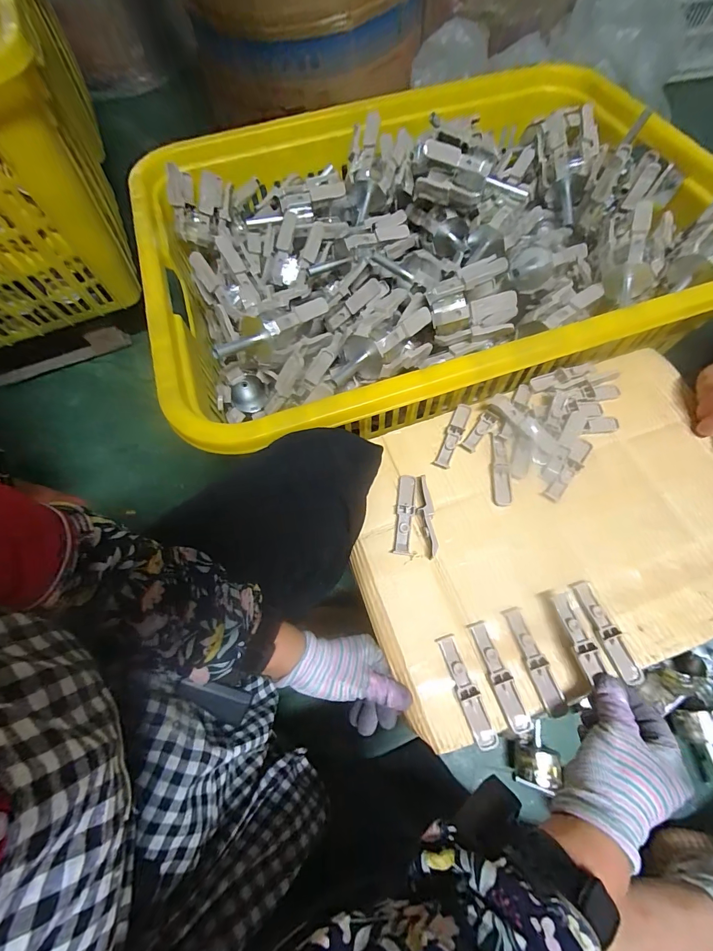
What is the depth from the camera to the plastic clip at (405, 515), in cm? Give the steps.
Edges: (408, 475), (401, 555)
Real size across the line of sight ≈ 9.6 cm
Apparent size = √((408 − 401)² + (555 − 475)²) = 80 px
Focal length ≈ 380 px
Distance = focal length × real size ÷ apparent size = 380 × 9.6 ÷ 80 = 45.6 cm
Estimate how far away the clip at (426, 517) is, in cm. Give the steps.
Edges: (421, 475), (431, 559)
Real size across the line of sight ≈ 9.8 cm
Apparent size = √((431 − 421)² + (559 − 475)²) = 85 px
Distance = focal length × real size ÷ apparent size = 380 × 9.8 ÷ 85 = 43.8 cm
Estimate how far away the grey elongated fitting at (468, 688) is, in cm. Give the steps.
Edges: (441, 637), (490, 750)
Real size across the line of sight ≈ 12.2 cm
Apparent size = √((490 − 441)² + (750 − 637)²) = 123 px
Distance = focal length × real size ÷ apparent size = 380 × 12.2 ÷ 123 = 37.7 cm
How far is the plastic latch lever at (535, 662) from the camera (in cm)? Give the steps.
Edges: (510, 608), (560, 716)
Real size across the line of sight ≈ 12.0 cm
Apparent size = √((560 − 510)² + (716 − 608)²) = 119 px
Distance = focal length × real size ÷ apparent size = 380 × 12.0 ÷ 119 = 38.3 cm
